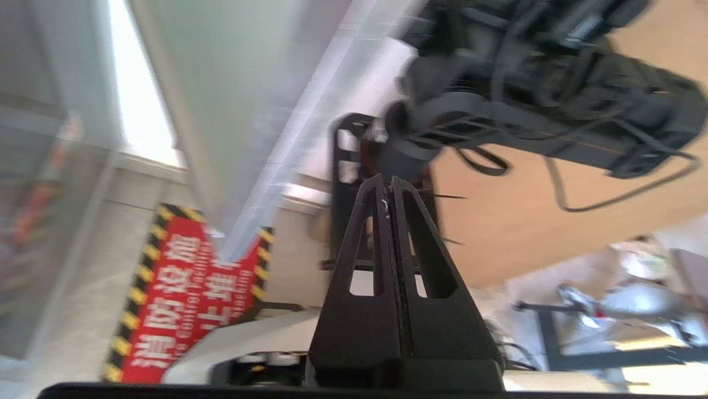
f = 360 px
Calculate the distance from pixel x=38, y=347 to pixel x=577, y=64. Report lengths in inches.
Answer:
around 47.5 in
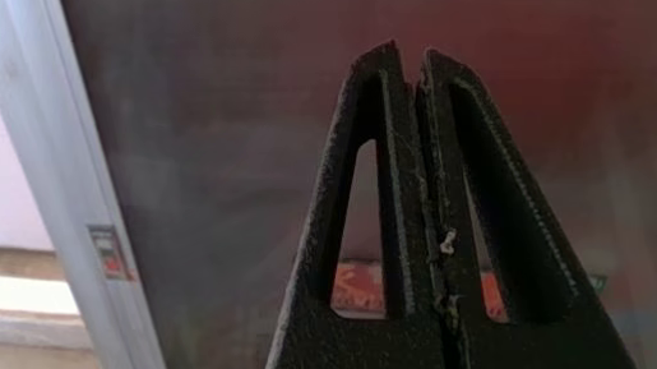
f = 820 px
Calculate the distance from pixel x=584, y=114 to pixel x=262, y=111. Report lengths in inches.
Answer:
around 8.9 in
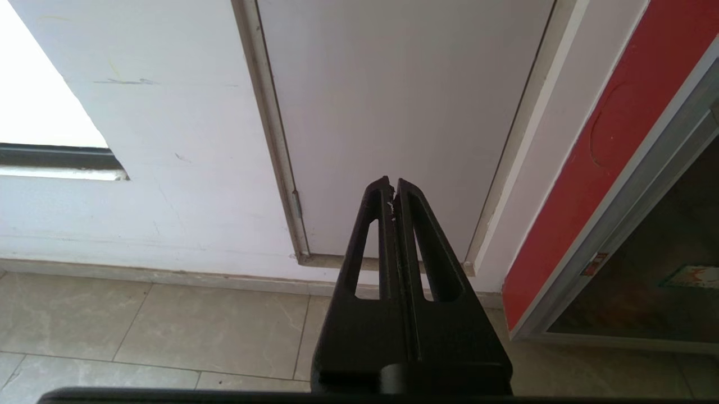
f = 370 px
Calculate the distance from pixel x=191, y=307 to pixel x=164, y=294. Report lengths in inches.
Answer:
around 4.9 in
